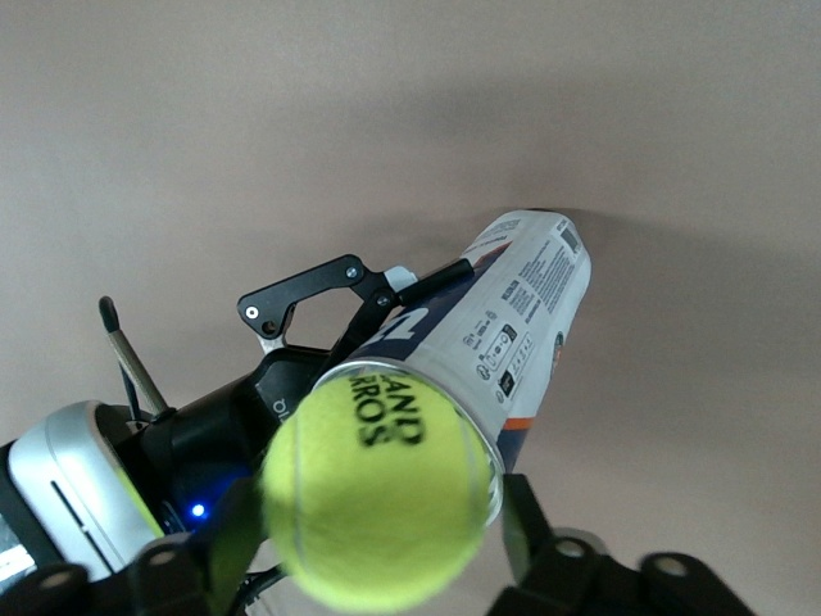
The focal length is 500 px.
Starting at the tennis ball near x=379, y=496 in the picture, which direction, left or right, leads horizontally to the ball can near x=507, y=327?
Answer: right
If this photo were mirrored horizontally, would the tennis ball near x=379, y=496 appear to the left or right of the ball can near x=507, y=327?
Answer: right
